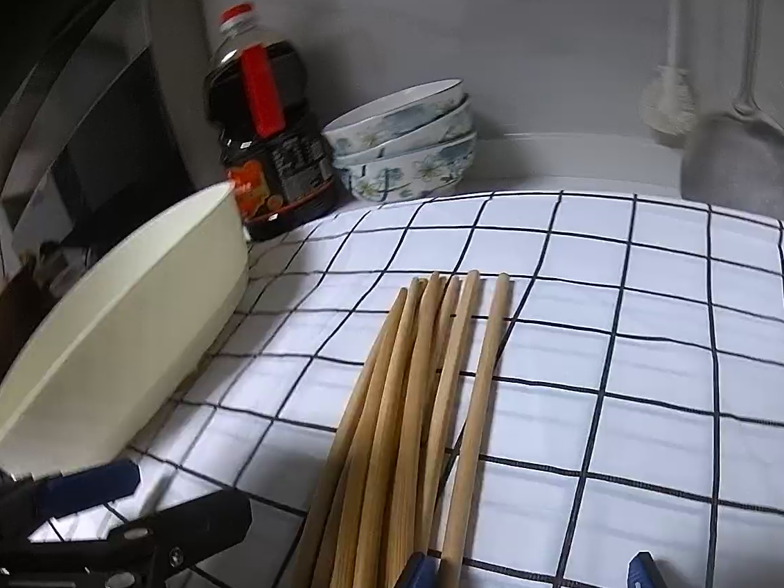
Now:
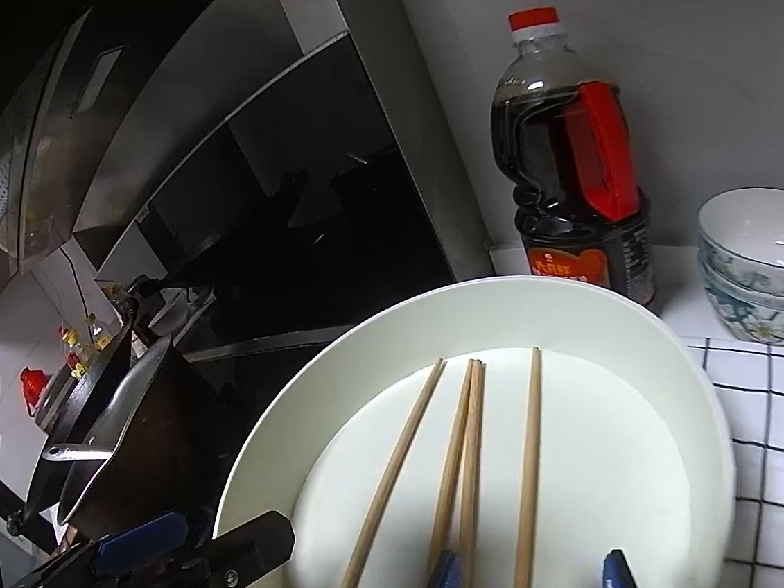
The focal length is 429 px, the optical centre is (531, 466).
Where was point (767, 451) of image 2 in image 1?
[324, 275]
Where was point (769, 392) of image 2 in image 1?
[351, 233]
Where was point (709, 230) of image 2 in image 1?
[335, 124]
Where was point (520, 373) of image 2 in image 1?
hidden
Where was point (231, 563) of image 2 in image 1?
on the gripper
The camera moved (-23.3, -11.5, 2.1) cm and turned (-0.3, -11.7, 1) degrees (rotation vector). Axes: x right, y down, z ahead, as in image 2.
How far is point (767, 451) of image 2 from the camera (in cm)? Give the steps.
Match in image 1: (324, 275)
Lens distortion: too large to triangulate
Depth ≈ 23.7 cm
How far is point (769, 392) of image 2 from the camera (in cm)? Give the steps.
Match in image 1: (351, 233)
Lens distortion: too large to triangulate
Depth ≈ 24.8 cm
